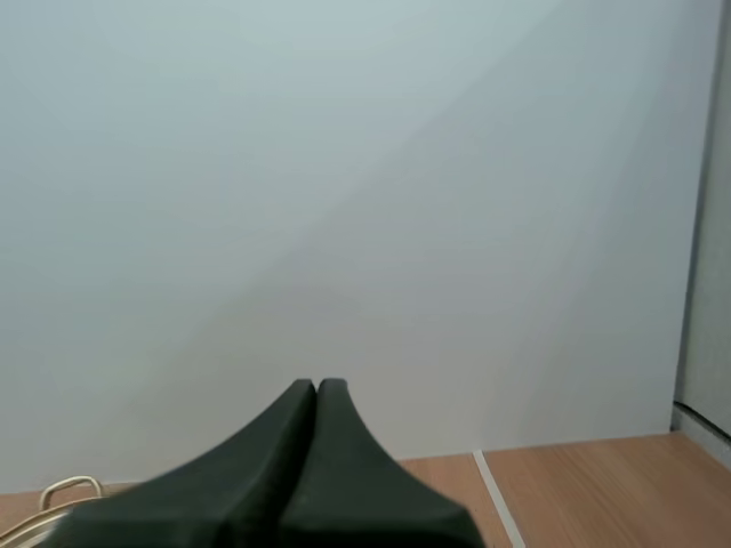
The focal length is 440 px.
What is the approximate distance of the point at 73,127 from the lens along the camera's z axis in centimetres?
44.0

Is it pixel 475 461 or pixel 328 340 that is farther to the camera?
pixel 475 461

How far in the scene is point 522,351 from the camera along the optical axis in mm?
542

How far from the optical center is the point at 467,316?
0.524 meters

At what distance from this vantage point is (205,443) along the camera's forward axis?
0.550 metres

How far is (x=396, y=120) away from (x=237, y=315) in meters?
0.278

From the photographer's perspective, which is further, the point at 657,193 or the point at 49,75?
the point at 657,193

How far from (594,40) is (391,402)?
1.508 ft

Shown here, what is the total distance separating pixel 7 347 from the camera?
50.1 cm

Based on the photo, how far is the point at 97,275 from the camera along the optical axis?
1.587 feet

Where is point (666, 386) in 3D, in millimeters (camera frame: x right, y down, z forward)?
(384, 141, 569)

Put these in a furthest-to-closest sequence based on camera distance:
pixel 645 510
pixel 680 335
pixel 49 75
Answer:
1. pixel 680 335
2. pixel 645 510
3. pixel 49 75

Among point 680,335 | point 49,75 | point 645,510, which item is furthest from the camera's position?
point 680,335

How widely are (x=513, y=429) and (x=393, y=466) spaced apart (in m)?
0.558

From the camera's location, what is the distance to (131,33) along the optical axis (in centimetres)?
42.1

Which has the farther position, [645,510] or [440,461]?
[440,461]

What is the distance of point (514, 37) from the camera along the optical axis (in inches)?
17.49

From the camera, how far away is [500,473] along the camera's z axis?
0.548 metres

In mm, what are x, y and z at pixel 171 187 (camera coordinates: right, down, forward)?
(-209, -95, 462)

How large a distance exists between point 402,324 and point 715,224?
0.374 meters

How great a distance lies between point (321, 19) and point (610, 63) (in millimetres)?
301

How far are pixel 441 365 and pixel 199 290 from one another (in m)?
0.297

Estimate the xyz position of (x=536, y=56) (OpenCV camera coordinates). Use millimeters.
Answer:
(170, -228, 451)
